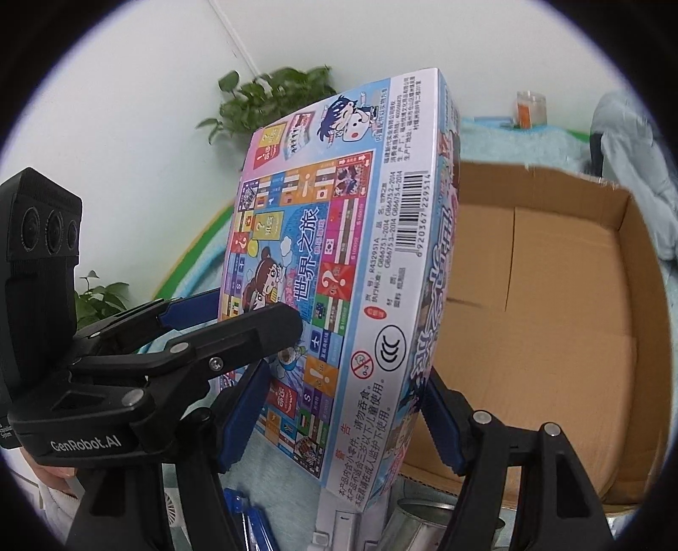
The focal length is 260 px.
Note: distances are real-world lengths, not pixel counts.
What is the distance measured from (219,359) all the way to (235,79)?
3.430 ft

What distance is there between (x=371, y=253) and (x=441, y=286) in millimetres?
28

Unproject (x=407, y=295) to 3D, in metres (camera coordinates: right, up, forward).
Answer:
(0.021, -0.001, 0.081)

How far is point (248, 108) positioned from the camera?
66.0cm

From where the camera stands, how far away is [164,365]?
65 millimetres

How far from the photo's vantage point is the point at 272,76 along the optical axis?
61.9 cm

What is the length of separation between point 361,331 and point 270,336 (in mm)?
35

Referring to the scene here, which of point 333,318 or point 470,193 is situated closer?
point 333,318

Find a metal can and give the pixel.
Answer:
[424,521]

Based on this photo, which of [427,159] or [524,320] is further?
[524,320]

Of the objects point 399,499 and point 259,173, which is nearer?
point 259,173

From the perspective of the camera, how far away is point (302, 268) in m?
0.110

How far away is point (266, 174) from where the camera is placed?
13.3 centimetres

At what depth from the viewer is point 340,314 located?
3.83 inches

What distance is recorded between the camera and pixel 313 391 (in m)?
0.104

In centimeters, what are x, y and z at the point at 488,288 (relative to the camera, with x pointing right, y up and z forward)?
(16.5, 0.5, 25.8)

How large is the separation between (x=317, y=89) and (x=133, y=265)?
80.6cm

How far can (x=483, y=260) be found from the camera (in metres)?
0.281
